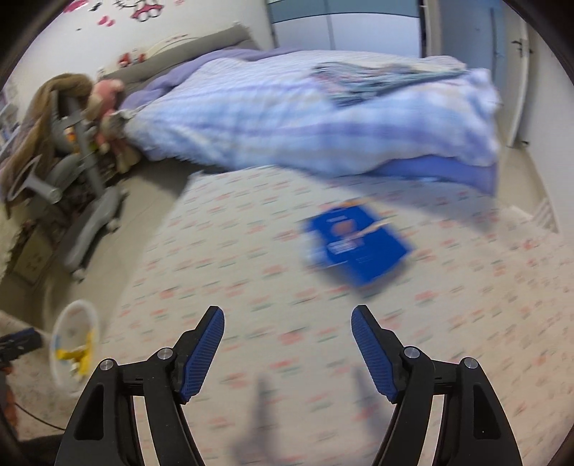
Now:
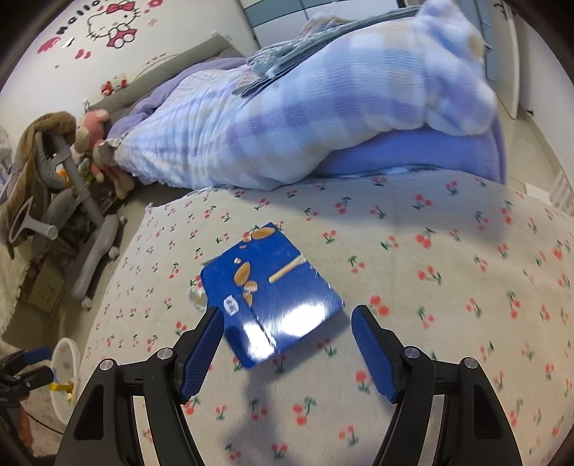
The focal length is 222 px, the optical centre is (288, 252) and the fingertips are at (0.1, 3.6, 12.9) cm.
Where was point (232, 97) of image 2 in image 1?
[309, 97]
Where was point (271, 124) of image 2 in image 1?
[368, 132]
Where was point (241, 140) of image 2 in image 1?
[334, 135]
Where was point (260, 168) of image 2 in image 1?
[342, 159]
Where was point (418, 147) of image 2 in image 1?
[446, 167]
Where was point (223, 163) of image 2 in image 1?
[308, 148]
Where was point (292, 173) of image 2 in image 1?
[364, 167]
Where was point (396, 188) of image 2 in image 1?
[428, 190]
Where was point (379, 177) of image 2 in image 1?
[416, 181]
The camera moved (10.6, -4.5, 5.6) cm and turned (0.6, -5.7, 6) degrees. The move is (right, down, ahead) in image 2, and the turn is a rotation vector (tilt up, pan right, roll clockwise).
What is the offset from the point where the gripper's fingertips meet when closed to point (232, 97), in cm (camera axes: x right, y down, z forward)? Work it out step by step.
Same point in image 1: (309, 97)
Lens distortion: too large to triangulate
Depth ≈ 23.0 cm
Right of the camera ≈ -7.4 cm
Down from the camera ≈ -20.1 cm
From the fingertips = (right, down, depth) − fingertips = (-7.4, -20.1, 23.0) − (0.1, 3.6, 12.9) = (-7.5, -23.7, 10.1) cm
Between the fingers? no
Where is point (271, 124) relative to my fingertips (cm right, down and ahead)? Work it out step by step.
Same point in image 1: (368, 132)
Lens distortion: too large to triangulate
Depth ≈ 14.5 cm
Right of the camera ≈ -1.3 cm
Down from the camera ≈ -9.5 cm
From the fingertips = (right, down, depth) − fingertips = (-1.3, -9.5, 14.5) − (0.1, 3.6, 12.9) = (-1.4, -13.1, 1.6) cm
Between the fingers? no
